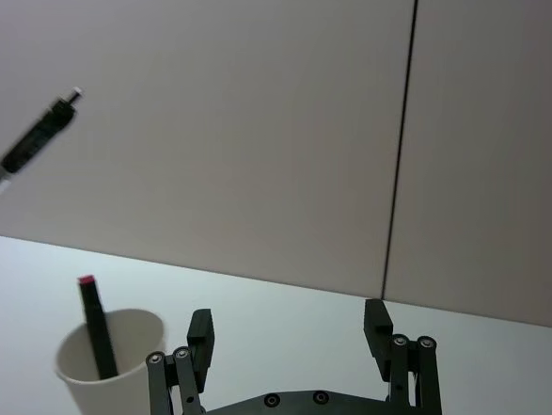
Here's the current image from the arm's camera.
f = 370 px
Between the spot at pixel (x=91, y=172) and the marker at (x=95, y=324), the one that lies farther from the camera is the spot at pixel (x=91, y=172).
Judging by eye, the spot at pixel (x=33, y=225) is 0.730 m from the camera.
From the viewpoint of this photo, the spot at pixel (x=23, y=409) is 0.402 m away.
The z-distance from the camera to the spot at pixel (x=163, y=81) is 0.552 m.
Seen from the camera, the spot at pixel (x=114, y=350) lies at a depth of 0.369 m.
